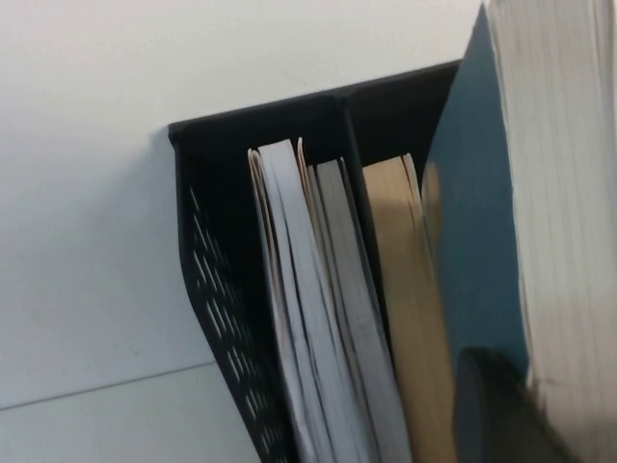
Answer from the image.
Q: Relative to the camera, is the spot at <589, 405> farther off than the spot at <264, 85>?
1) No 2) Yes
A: 1)
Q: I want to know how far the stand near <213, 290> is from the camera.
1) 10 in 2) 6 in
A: 1)
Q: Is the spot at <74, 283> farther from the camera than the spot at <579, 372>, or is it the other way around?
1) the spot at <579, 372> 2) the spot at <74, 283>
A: 2)
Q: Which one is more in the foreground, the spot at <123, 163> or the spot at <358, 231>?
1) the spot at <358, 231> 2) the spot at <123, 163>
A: 1)
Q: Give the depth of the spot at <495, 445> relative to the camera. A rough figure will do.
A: 3 in
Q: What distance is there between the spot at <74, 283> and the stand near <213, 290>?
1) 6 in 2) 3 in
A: 1)
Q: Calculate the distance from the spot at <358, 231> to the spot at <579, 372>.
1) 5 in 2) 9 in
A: 1)
